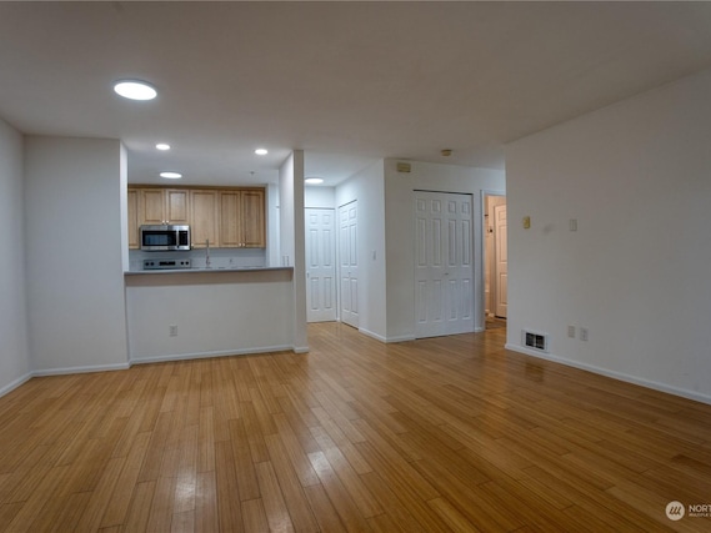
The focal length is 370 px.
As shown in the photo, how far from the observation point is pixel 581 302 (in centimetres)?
363

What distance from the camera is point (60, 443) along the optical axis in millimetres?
2379

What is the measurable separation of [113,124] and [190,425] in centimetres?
284

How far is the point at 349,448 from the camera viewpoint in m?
2.23

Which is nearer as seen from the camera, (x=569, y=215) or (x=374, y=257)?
(x=569, y=215)

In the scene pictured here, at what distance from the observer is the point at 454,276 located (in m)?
5.50

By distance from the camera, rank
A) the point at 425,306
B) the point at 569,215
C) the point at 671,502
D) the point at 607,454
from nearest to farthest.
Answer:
1. the point at 671,502
2. the point at 607,454
3. the point at 569,215
4. the point at 425,306

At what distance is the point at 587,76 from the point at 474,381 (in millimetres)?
2627

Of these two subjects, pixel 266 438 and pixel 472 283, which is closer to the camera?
pixel 266 438

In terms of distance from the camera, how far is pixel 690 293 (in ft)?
9.28

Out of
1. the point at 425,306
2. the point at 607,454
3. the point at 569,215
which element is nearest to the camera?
the point at 607,454

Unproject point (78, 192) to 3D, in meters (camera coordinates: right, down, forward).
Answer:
(-2.88, -0.76, 3.91)

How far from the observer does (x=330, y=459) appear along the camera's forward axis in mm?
2112

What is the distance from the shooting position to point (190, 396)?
3.19m

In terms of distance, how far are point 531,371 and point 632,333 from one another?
3.01 ft

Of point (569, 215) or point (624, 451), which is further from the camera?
point (569, 215)

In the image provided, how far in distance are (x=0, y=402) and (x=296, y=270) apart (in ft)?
9.46

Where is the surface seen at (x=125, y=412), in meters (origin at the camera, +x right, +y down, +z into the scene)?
(-1.75, 1.11, 2.86)

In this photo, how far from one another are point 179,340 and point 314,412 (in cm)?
242

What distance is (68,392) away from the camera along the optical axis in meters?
3.34

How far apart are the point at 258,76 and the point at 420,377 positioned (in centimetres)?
289

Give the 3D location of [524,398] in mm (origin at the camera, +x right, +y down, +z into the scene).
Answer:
(1337, 1051, 2949)

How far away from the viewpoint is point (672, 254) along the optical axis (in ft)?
9.60
